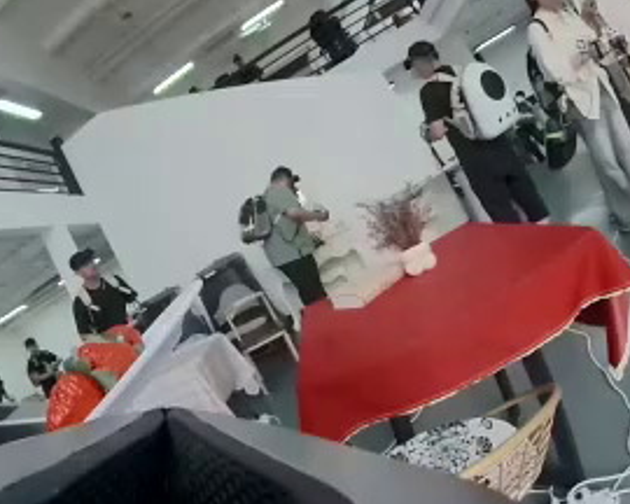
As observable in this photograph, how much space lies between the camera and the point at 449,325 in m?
0.717

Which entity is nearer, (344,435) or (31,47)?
(344,435)

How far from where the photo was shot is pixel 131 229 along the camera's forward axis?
3.821 m

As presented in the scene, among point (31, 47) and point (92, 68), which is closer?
point (31, 47)

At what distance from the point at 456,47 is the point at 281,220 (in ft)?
14.397

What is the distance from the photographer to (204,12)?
17.909ft

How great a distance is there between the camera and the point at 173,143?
150.17 inches

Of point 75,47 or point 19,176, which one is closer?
point 19,176

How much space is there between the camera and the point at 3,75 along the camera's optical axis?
3131mm

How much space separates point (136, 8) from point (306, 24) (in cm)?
297.2

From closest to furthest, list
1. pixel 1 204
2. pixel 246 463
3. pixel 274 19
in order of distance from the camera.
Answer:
pixel 246 463 < pixel 1 204 < pixel 274 19

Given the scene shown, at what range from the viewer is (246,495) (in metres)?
0.074

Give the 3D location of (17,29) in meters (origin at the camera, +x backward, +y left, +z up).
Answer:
(-3.469, 4.167, 3.550)

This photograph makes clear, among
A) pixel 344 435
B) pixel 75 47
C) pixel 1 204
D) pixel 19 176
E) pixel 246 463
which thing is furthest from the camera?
pixel 75 47

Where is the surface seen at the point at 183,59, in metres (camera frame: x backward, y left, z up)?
(-5.702, 2.191, 3.604)

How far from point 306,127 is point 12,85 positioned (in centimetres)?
401.6

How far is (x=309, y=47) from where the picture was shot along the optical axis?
5.320 metres

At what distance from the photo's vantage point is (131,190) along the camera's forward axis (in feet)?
12.503

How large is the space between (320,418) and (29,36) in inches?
254.11

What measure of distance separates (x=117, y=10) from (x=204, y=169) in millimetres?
3599

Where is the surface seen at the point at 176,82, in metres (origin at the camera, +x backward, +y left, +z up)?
(-5.760, 2.356, 3.171)

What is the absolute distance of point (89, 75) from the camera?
5212mm

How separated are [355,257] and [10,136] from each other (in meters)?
4.467
